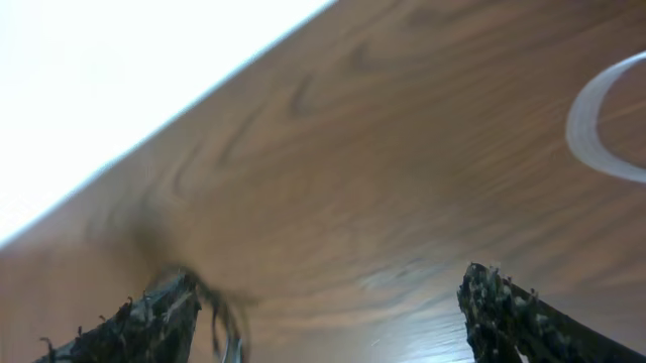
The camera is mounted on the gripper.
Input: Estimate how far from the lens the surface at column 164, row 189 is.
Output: 529 millimetres
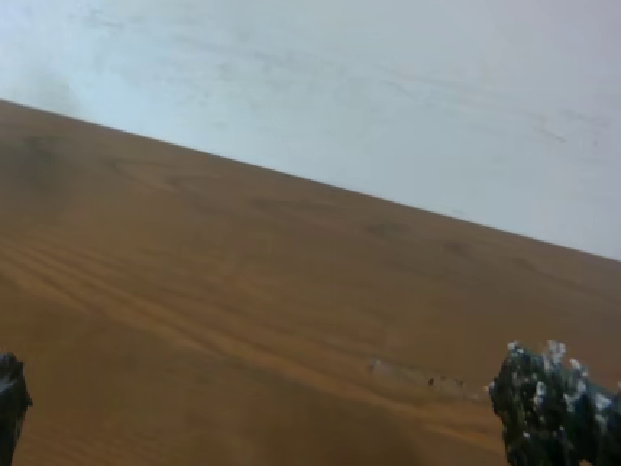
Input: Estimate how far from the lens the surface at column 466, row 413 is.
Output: 332 millimetres
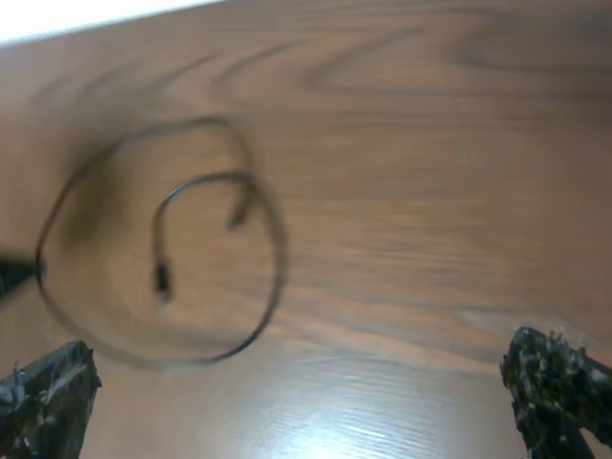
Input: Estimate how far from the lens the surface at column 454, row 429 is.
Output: 309 millimetres
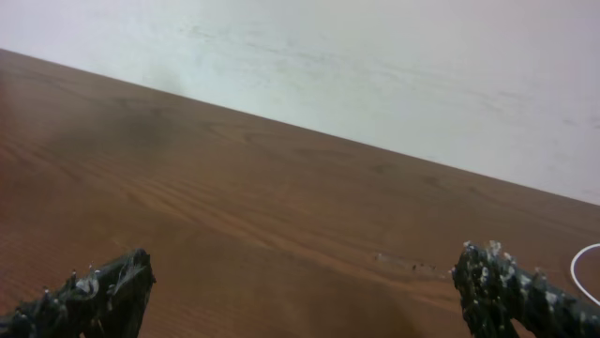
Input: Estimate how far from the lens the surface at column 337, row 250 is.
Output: 343 millimetres
